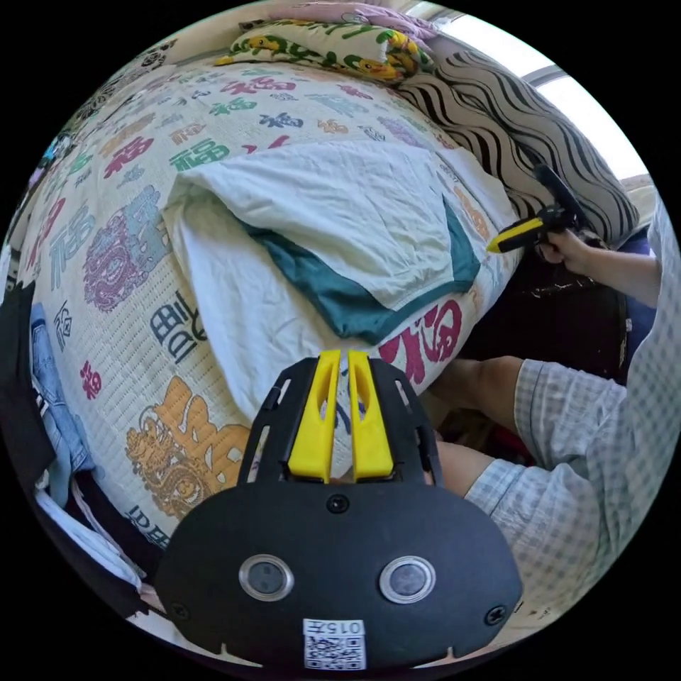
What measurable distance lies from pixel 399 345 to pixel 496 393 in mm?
332

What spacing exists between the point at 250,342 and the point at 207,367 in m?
0.056

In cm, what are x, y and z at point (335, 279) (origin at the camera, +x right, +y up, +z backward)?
(-0.8, 8.0, -22.6)

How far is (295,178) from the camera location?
21.4 cm

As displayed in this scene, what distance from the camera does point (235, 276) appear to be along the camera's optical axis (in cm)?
19.0

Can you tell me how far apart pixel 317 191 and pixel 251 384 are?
26.1 centimetres

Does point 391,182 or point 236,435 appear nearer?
point 236,435

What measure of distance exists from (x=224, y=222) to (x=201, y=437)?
250 mm

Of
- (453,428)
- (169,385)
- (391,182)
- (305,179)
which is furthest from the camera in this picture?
(453,428)

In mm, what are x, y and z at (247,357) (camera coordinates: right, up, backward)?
(-99, -10, -192)

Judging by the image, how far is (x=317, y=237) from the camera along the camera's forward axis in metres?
0.221

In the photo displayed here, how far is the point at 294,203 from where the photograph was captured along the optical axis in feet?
0.696

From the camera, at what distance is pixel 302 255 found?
214 mm

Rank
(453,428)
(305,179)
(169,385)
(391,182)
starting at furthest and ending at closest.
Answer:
1. (453,428)
2. (391,182)
3. (305,179)
4. (169,385)

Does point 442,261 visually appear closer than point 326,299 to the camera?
No

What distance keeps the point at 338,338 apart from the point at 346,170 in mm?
270

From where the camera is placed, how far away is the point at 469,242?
327 mm

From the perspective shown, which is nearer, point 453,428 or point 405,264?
point 405,264

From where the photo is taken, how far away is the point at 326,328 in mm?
229

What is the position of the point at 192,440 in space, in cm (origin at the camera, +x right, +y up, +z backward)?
(-17.0, -10.4, -17.3)

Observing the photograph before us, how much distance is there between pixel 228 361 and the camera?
0.601 ft

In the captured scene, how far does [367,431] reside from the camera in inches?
2.87

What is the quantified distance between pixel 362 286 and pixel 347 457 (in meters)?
0.216
